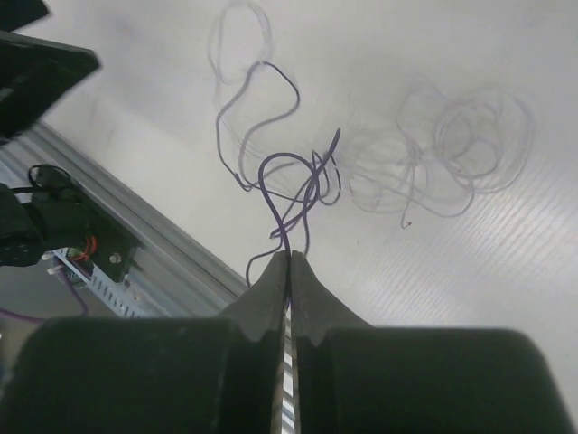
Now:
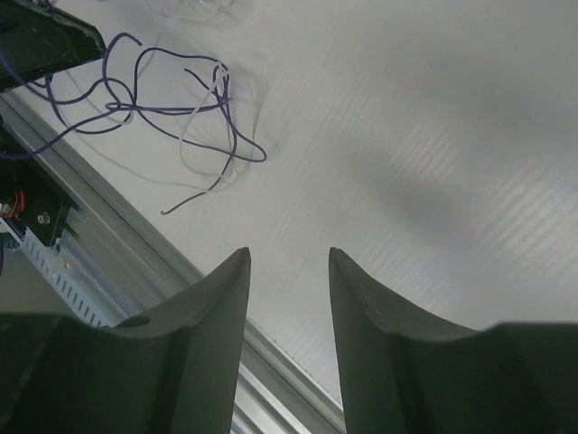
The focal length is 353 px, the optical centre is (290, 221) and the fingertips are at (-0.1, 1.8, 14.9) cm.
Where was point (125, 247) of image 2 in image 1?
[191, 277]
